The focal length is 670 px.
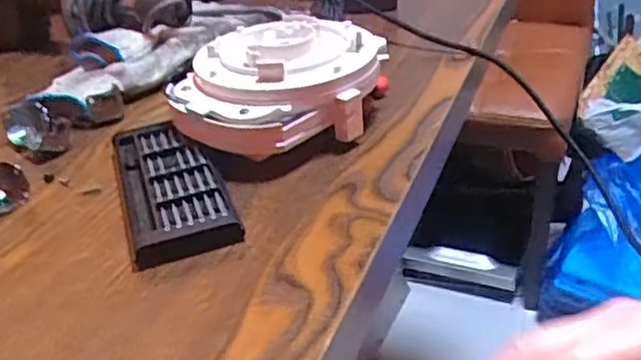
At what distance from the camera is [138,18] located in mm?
641

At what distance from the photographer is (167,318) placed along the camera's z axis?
351 millimetres

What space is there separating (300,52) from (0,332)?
26.5cm

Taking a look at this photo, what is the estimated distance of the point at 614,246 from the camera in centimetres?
116.1

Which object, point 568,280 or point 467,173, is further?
point 467,173

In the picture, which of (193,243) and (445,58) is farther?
(445,58)

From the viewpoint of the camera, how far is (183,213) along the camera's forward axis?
1.329ft

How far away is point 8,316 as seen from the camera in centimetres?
35.9

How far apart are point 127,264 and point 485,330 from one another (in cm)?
105.2

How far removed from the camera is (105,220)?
42.9cm

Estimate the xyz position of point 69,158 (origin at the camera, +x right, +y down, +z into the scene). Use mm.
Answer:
(-190, -17, 507)

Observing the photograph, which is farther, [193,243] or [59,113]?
[59,113]

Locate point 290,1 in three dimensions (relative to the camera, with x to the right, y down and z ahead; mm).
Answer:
(-33, -194, 726)

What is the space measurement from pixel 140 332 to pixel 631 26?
1590 millimetres

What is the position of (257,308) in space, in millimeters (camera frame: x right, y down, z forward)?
(-33, 67, 350)

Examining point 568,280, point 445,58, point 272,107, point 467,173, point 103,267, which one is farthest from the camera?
point 467,173

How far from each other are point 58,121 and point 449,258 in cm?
99.0

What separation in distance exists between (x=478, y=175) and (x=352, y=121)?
3.253ft

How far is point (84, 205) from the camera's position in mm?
448

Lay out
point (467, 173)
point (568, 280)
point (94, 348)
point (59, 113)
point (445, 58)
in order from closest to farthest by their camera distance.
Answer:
point (94, 348) < point (59, 113) < point (445, 58) < point (568, 280) < point (467, 173)

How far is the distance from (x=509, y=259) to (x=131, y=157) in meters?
1.119

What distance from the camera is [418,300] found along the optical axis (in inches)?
53.37

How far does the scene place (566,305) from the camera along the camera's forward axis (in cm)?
122.5
